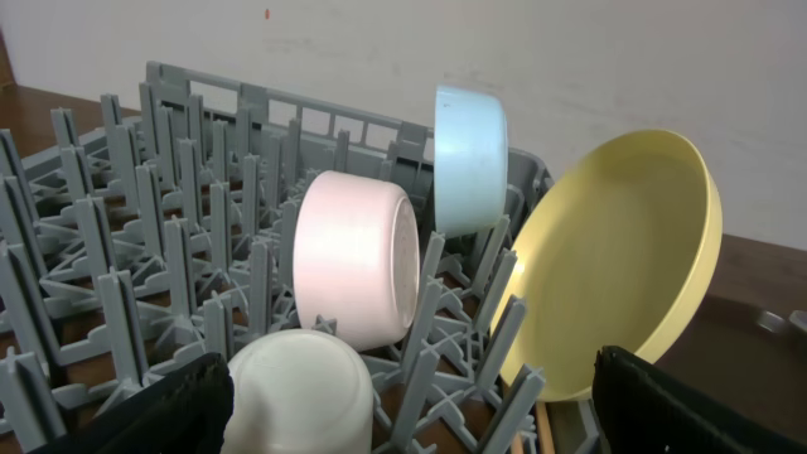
How far must you still advance to be level with the pale pink-white bowl seen at [357, 254]?
Answer: Around 116 mm
How far would my fingertips travel in a straight line to get to the round yellow plate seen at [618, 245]?
Answer: Around 217 mm
Looking at the image, does the pale pink-white bowl seen at [357, 254] sit to the right of the end effector?
Answer: No
